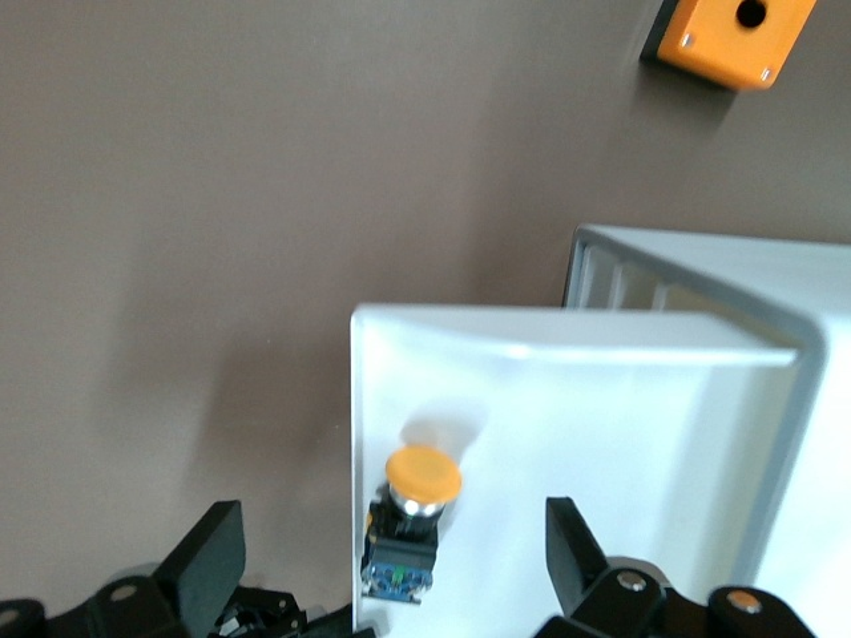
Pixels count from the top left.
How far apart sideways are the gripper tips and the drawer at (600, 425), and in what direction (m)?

0.092 m right to line up with the drawer at (600, 425).

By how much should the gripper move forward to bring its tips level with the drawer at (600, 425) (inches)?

About 3.0 in along the axis.

